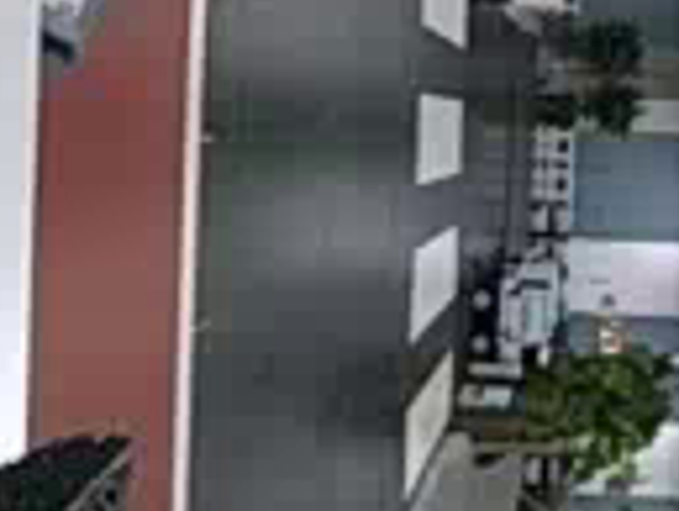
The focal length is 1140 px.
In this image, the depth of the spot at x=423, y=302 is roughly 713 cm.
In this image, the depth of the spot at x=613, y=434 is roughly 897 cm.
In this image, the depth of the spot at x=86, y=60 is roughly 259 cm.
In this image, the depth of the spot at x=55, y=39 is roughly 216 cm.
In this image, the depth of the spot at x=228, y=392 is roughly 366 cm.
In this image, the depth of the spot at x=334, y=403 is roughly 503 cm.
